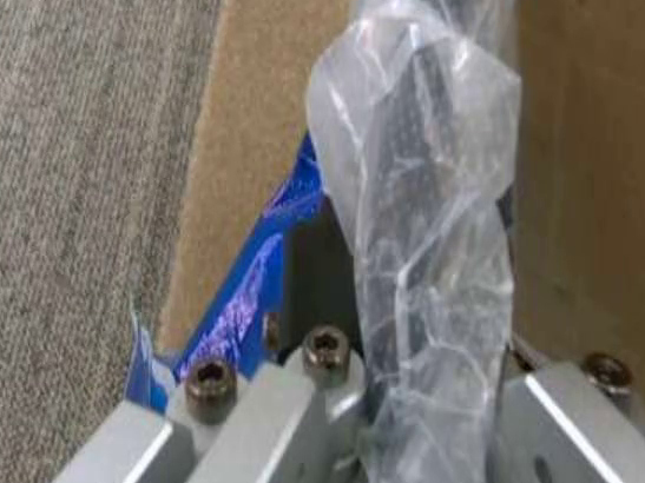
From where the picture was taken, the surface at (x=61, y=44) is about 481 mm away.
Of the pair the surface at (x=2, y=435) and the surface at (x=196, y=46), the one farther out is the surface at (x=196, y=46).
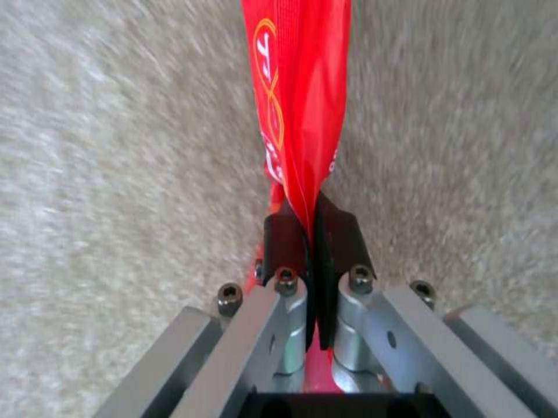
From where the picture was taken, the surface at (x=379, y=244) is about 134 mm away.
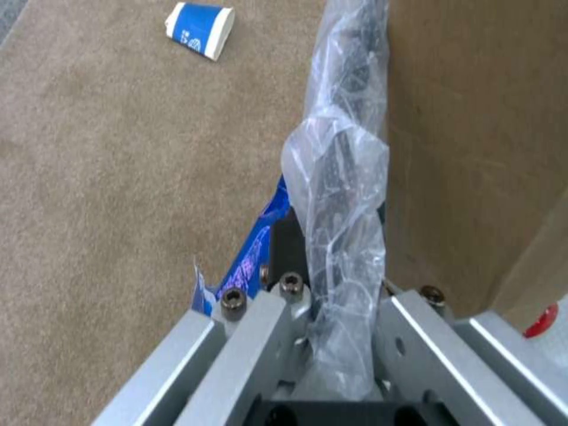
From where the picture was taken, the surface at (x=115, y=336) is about 391 mm away.
